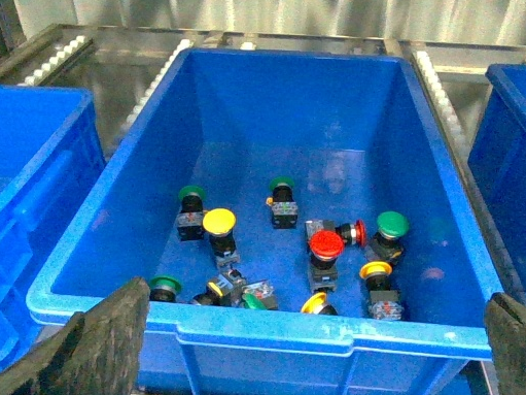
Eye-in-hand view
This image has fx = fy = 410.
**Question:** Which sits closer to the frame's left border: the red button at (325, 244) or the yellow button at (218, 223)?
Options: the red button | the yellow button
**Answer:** the yellow button

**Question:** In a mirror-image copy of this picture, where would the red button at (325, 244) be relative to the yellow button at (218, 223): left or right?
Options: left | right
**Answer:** left

